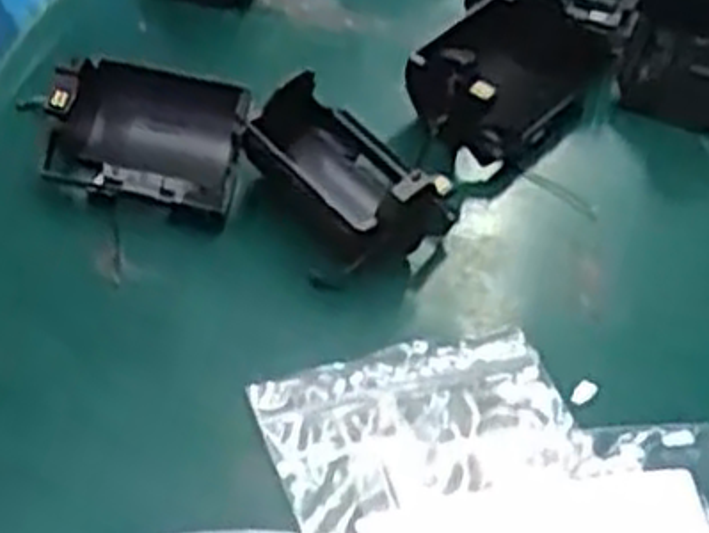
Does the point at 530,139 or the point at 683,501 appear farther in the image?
the point at 530,139

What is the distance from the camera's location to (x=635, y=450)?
39.8 centimetres

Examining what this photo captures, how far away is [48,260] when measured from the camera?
422 millimetres

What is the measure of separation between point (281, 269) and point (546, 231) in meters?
0.11

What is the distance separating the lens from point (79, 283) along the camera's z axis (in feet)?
1.37

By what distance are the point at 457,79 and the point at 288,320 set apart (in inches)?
4.82

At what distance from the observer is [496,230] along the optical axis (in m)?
0.47

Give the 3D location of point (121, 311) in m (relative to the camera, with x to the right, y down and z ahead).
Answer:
(-0.079, 0.015, 0.413)

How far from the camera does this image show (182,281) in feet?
1.40

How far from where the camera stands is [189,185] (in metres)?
0.45

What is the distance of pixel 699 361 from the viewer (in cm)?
43.0

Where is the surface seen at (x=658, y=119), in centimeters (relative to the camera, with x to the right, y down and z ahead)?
(12.3, -6.0, 52.4)

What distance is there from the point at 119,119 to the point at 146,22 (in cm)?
8.9

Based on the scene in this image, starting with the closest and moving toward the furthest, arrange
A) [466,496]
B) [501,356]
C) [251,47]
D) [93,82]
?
[466,496], [501,356], [93,82], [251,47]

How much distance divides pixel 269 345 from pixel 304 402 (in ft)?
0.09

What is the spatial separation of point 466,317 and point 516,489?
0.237ft

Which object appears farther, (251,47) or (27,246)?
(251,47)

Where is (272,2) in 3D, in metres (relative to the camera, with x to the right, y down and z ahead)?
(-0.037, -0.119, 0.561)

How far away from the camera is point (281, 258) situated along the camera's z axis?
0.44m

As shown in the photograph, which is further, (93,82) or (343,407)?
(93,82)

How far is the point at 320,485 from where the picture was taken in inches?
14.94

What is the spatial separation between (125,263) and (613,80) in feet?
0.73

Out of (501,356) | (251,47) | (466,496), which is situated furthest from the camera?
(251,47)
